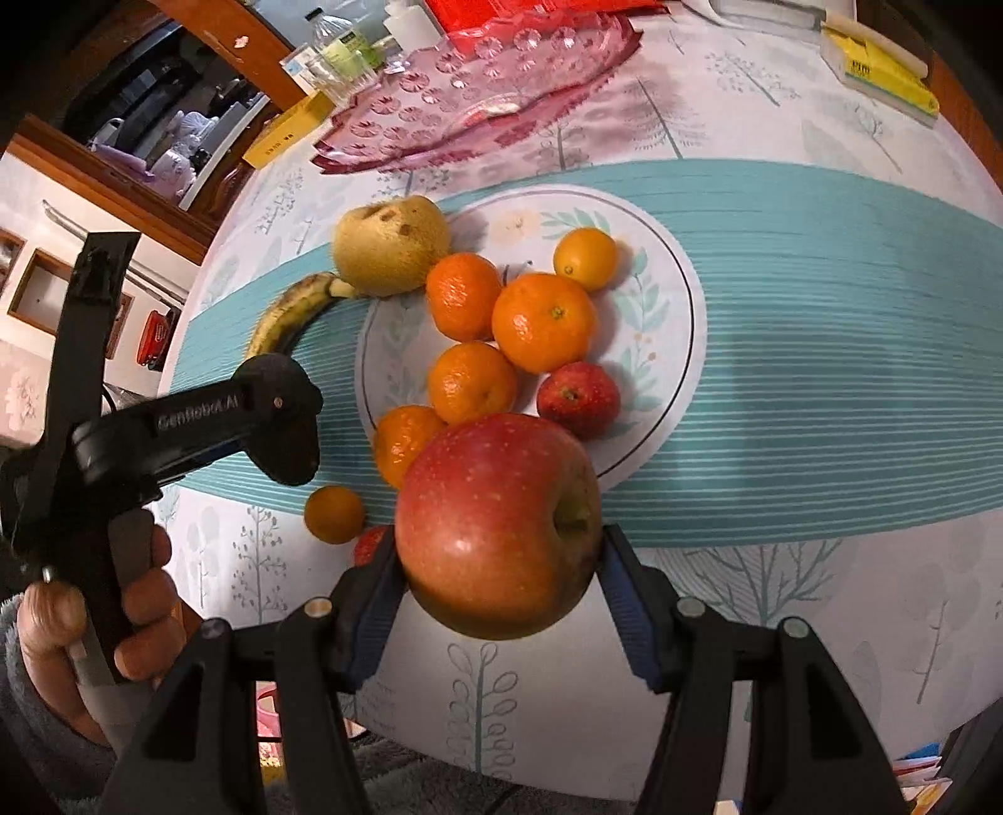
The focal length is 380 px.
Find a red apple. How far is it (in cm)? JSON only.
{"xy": [499, 519], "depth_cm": 8.3}
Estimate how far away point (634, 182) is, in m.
0.19
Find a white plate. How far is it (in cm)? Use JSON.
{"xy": [652, 315], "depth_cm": 16.9}
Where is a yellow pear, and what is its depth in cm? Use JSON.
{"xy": [388, 244], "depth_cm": 17.7}
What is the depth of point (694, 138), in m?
0.18
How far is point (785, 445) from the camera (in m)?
0.13
